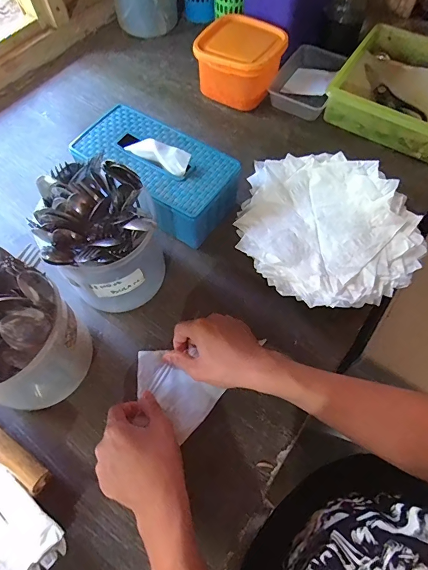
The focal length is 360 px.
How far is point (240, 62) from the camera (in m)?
0.631
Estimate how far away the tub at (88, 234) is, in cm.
46.9
